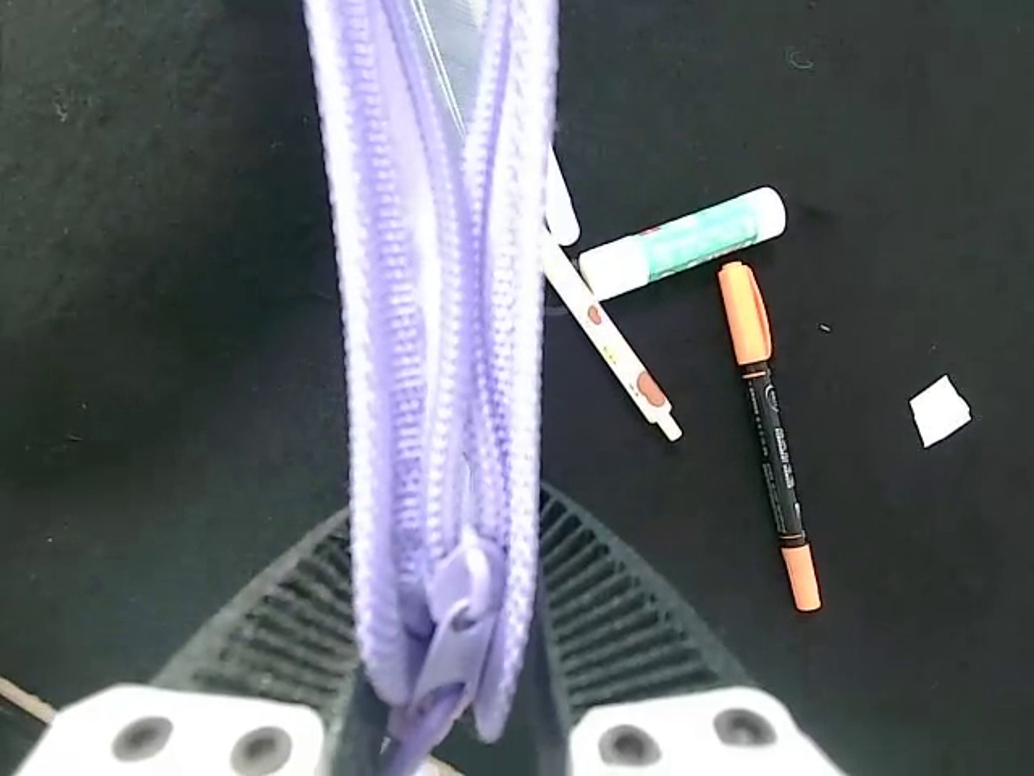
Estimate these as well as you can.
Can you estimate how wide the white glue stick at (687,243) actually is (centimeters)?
approximately 1.9 centimeters
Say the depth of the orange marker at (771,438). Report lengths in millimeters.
approximately 289 millimeters
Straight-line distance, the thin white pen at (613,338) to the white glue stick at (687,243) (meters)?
approximately 0.046 meters
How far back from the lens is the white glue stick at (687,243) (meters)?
approximately 0.279 meters
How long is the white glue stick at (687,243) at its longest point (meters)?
approximately 0.082 meters
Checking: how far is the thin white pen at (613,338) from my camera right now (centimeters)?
approximately 28.4 centimeters
